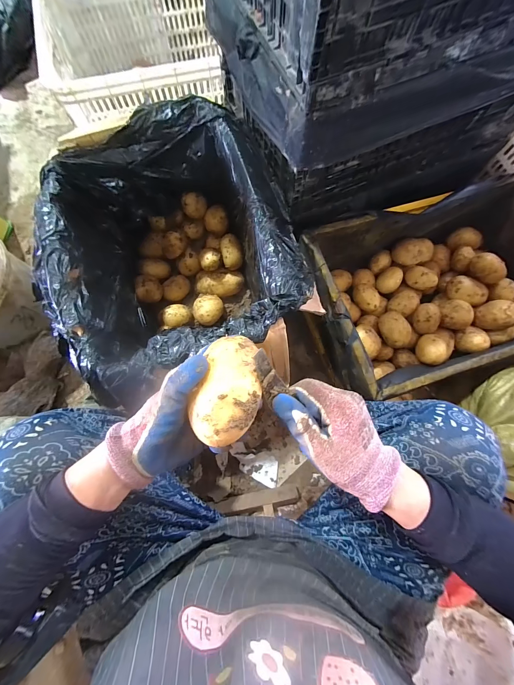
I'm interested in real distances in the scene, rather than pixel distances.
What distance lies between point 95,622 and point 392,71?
78.7cm

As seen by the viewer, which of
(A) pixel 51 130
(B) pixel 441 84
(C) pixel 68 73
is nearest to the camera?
(B) pixel 441 84

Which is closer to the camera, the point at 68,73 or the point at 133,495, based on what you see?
the point at 133,495

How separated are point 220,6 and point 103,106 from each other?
1.247ft

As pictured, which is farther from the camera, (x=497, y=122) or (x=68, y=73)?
(x=68, y=73)

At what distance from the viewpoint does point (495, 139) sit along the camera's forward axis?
0.66 metres

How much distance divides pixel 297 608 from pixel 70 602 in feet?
0.69

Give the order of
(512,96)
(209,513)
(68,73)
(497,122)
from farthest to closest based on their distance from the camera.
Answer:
1. (68,73)
2. (497,122)
3. (512,96)
4. (209,513)

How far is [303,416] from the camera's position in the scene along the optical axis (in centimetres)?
23.7

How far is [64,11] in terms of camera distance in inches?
28.78

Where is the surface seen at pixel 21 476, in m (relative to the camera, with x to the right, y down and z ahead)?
(-0.225, 0.128, 0.255)

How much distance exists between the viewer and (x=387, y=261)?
758 millimetres

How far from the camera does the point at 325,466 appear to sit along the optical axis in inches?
9.16

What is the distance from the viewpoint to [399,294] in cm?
72.6

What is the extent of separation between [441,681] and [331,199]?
3.417 ft

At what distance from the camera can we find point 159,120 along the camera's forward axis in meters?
0.51

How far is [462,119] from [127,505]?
89.5 cm

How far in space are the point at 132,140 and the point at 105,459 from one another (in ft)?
1.93

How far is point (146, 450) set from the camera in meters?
0.23

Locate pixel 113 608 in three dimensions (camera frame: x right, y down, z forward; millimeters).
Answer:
(-158, 293, 295)

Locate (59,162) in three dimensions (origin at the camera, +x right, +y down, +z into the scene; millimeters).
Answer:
(-365, -333, 495)

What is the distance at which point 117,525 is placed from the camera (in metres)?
0.30

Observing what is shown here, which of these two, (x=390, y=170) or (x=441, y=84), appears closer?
(x=441, y=84)
